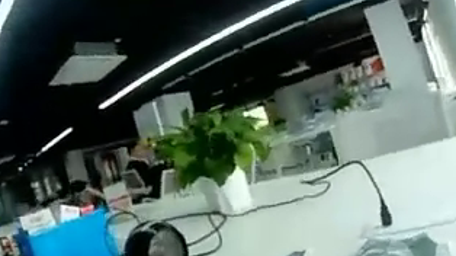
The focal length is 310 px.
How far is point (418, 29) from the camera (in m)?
5.323
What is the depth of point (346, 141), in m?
1.149
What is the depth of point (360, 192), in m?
0.688
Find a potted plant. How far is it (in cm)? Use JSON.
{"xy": [218, 144], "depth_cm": 83.7}
